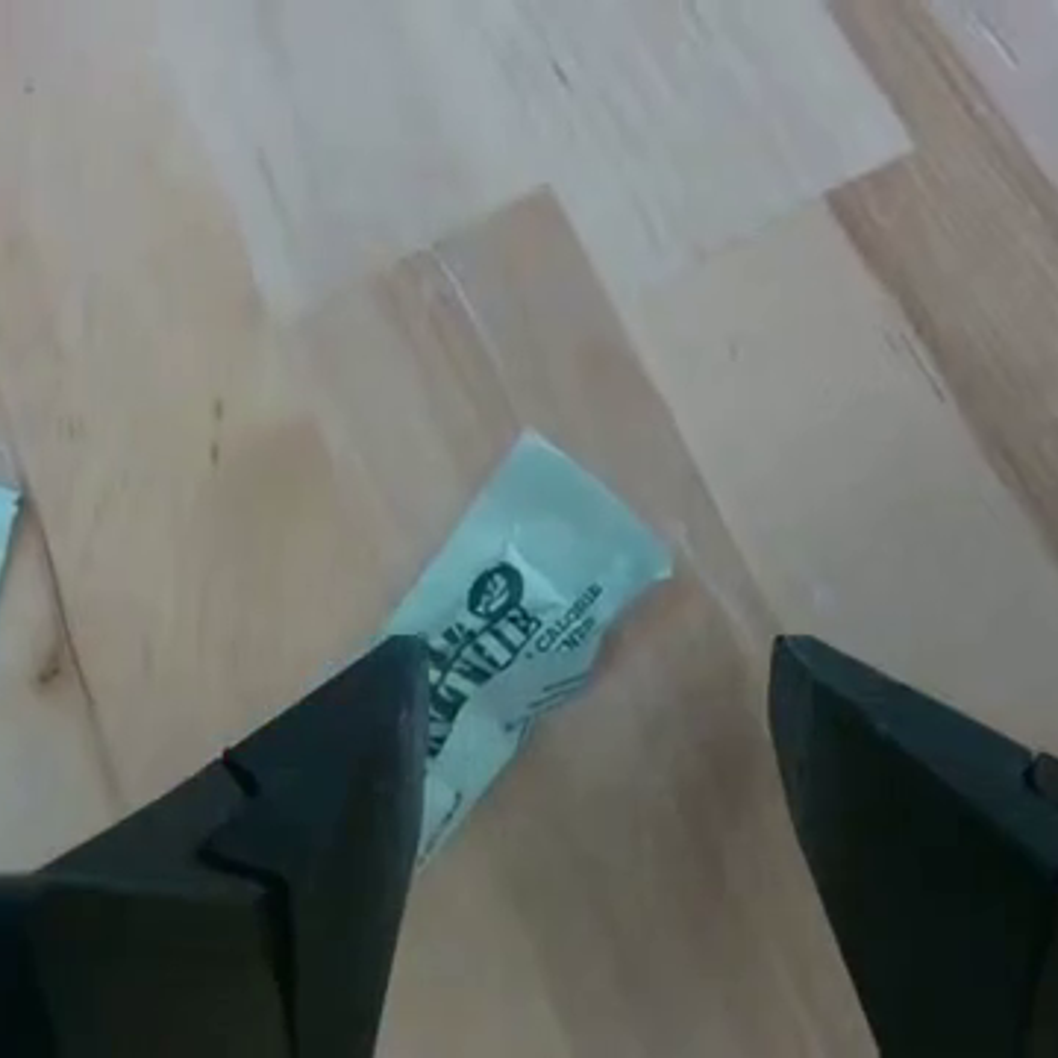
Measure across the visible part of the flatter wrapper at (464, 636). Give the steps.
Physical size ≈ 2.4 cm
Edge pixels: (409, 594), (556, 706)
Size in the image = √((556 − 409)² + (706 − 594)²) = 185 px
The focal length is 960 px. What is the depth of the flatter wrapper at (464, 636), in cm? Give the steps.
Distance from the camera = focal length × physical size / size in the image = 960 × 2.4 / 185 = 12.5 cm
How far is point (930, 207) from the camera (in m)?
0.12
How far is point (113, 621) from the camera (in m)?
0.13
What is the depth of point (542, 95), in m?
0.13
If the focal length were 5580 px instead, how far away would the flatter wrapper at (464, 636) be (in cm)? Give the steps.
Distance from the camera = focal length × physical size / size in the image = 5580 × 2.4 / 185 = 72.4 cm
